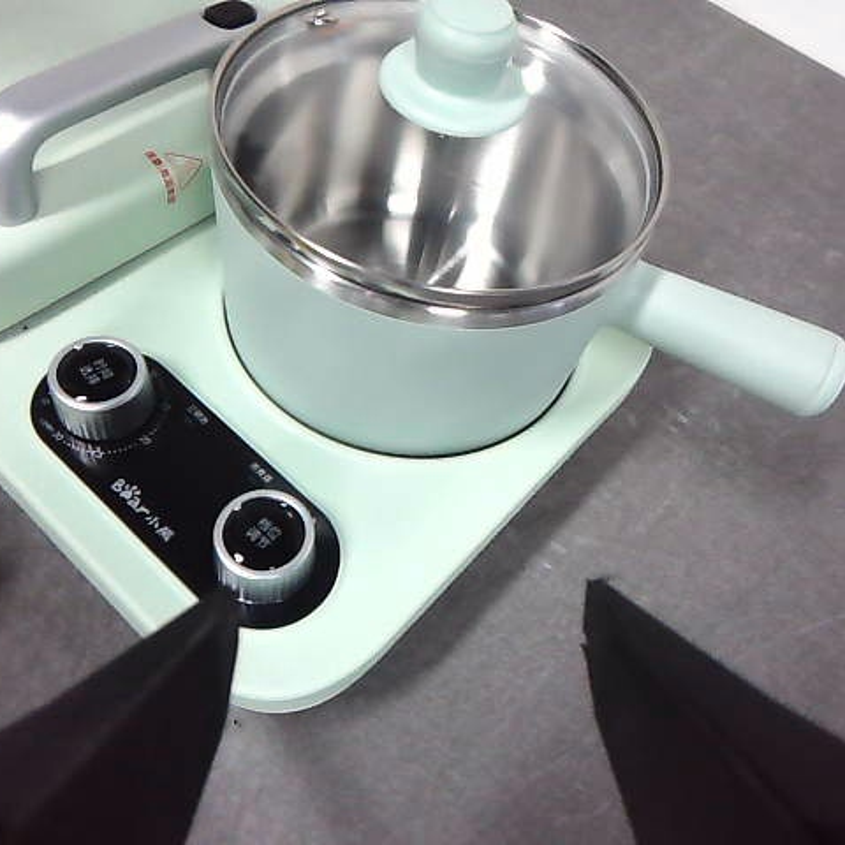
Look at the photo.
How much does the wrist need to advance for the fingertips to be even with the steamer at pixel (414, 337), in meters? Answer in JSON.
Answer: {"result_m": 0.132}
